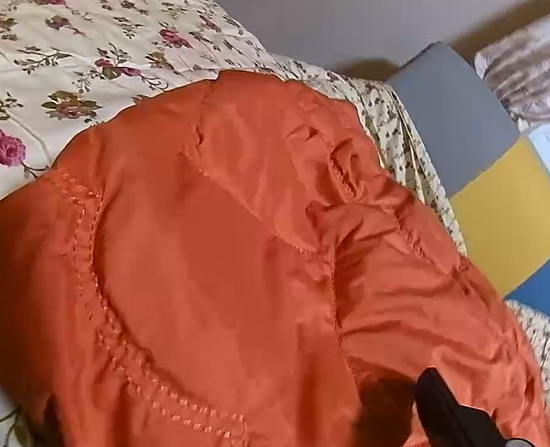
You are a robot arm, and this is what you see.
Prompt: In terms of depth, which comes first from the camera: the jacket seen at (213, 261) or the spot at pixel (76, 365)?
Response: the spot at pixel (76, 365)

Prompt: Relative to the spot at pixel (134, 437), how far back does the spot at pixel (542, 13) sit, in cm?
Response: 90.8 centimetres

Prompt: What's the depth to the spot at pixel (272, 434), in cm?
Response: 8.0 centimetres

